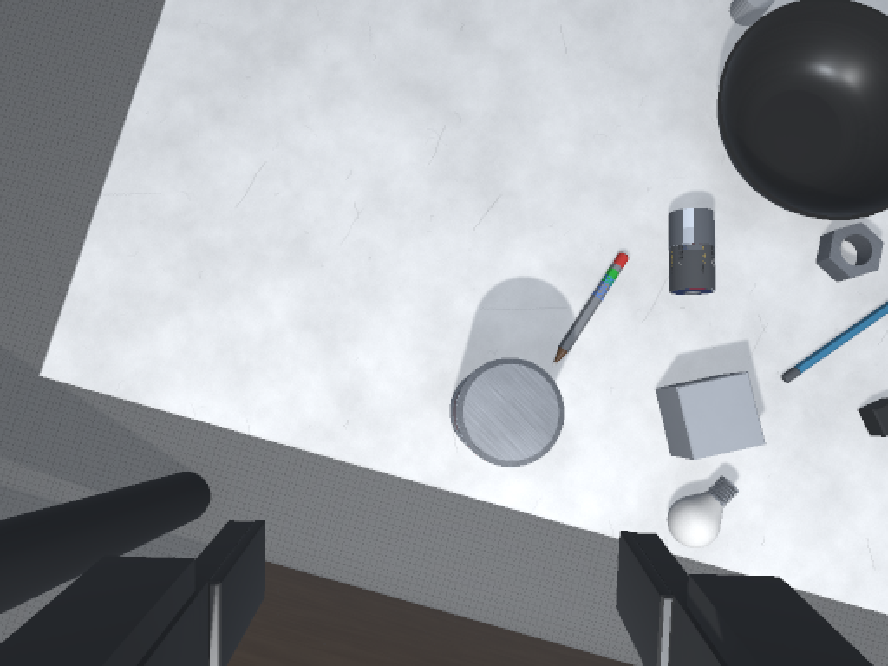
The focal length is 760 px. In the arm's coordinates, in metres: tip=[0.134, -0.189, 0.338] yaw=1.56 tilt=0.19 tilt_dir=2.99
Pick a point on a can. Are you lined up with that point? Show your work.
Can: pixel (509, 411)
Going straight down, the gripper lands at: (429, 452)
Offset right in the image ≈ 0.046 m
Offset up in the image ≈ 0.033 m
Image right, in the arm's axes = (cos(yaw), sin(yaw)) = (cos(1.56), sin(1.56)) = (0.011, 1.000)
Image up, in the arm's axes = (-sin(yaw), cos(yaw)) = (-1.000, 0.011)
Move = offset right * image right + offset up * image up = 0.046 * (0.011, 1.000) + 0.033 * (-1.000, 0.011) = (-0.032, 0.046) m
New position = tip + move = (0.134, -0.189) + (-0.032, 0.046) = (0.102, -0.143) m
Length of the move = sqrt((-0.032)^2 + 0.046^2) = 0.056 m
Lined up (within 0.02 m)? 0.056 >= 0.02, so no
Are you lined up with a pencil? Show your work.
Pencil: pixel (590, 306)
Going straight down, the gripper lands at: (429, 452)
Offset right in the image ≈ 0.119 m
Offset up in the image ≈ 0.115 m
Image right, in the arm's axes = (cos(yaw), sin(yaw)) = (cos(1.56), sin(1.56)) = (0.011, 1.000)
Image up, in the arm's axes = (-sin(yaw), cos(yaw)) = (-1.000, 0.011)
Move = offset right * image right + offset up * image up = 0.119 * (0.011, 1.000) + 0.115 * (-1.000, 0.011) = (-0.114, 0.120) m
New position = tip + move = (0.134, -0.189) + (-0.114, 0.120) = (0.020, -0.069) m
Length of the move = sqrt((-0.114)^2 + 0.120^2) = 0.166 m
Lined up (within 0.02 m)? 0.166 >= 0.02, so no
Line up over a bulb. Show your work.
Bulb: pixel (699, 514)
Going straight down, the gripper lands at: (429, 452)
Offset right in the image ≈ 0.192 m
Offset up in the image ≈ -0.035 m
Image right, in the arm's axes = (cos(yaw), sin(yaw)) = (cos(1.56), sin(1.56)) = (0.011, 1.000)
Image up, in the arm's axes = (-sin(yaw), cos(yaw)) = (-1.000, 0.011)
Move = offset right * image right + offset up * image up = 0.192 * (0.011, 1.000) + (-0.035) * (-1.000, 0.011) = (0.037, 0.192) m
New position = tip + move = (0.134, -0.189) + (0.037, 0.192) = (0.171, 0.003) m
Length of the move = sqrt(0.037^2 + 0.192^2) = 0.196 m
Lined up already (within 0.02 m)? 0.196 >= 0.02, so no
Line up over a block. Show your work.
Block: pixel (710, 417)
Going straight down, the gripper lands at: (429, 452)
Offset right in the image ≈ 0.194 m
Offset up in the image ≈ 0.034 m
Image right, in the arm's axes = (cos(yaw), sin(yaw)) = (cos(1.56), sin(1.56)) = (0.011, 1.000)
Image up, in the arm's axes = (-sin(yaw), cos(yaw)) = (-1.000, 0.011)
Move = offset right * image right + offset up * image up = 0.194 * (0.011, 1.000) + 0.034 * (-1.000, 0.011) = (-0.032, 0.194) m
New position = tip + move = (0.134, -0.189) + (-0.032, 0.194) = (0.102, 0.005) m
Length of the move = sqrt((-0.032)^2 + 0.194^2) = 0.197 m
Lined up already (within 0.02 m)? 0.197 >= 0.02, so no
